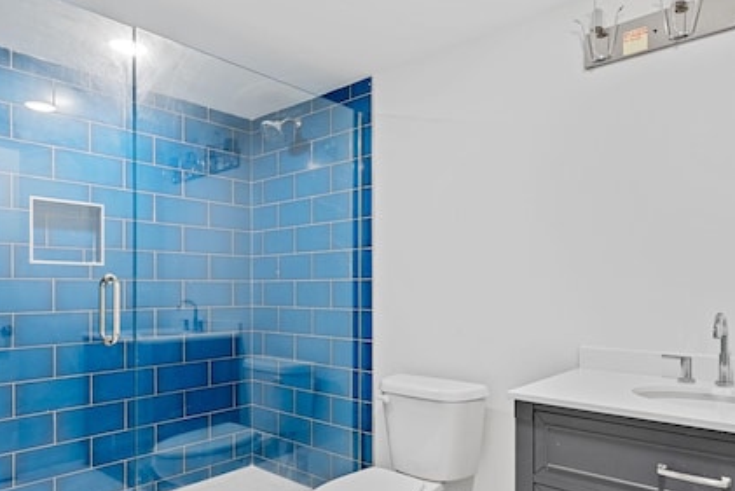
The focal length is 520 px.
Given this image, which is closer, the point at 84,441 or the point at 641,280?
the point at 641,280

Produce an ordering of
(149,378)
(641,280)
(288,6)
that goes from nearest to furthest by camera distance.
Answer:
(641,280)
(288,6)
(149,378)

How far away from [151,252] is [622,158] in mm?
1967

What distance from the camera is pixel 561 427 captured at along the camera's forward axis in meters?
1.30

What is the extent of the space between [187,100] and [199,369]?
1221 mm

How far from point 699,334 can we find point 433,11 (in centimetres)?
146

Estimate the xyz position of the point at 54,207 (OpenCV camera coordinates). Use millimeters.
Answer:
(-1287, -149, 2311)

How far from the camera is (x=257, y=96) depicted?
8.22ft

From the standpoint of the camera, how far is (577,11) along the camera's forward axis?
6.16 feet

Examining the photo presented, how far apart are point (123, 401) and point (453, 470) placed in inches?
60.9

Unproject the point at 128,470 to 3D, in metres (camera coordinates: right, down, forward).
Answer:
(-1.04, 0.99, 2.31)

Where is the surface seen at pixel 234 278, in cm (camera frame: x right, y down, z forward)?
(-61, 16, 252)

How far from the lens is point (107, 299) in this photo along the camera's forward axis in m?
2.37

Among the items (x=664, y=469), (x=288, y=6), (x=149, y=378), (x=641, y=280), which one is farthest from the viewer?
(x=149, y=378)

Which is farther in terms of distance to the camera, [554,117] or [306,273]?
[306,273]

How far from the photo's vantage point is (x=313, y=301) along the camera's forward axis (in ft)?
8.30

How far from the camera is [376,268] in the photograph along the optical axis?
2486mm

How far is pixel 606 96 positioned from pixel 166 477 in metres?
2.37

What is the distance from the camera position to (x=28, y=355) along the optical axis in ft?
7.31

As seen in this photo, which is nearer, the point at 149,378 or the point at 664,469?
the point at 664,469

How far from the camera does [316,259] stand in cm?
255

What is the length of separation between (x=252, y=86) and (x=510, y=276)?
1.44m

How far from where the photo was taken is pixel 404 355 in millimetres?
2322
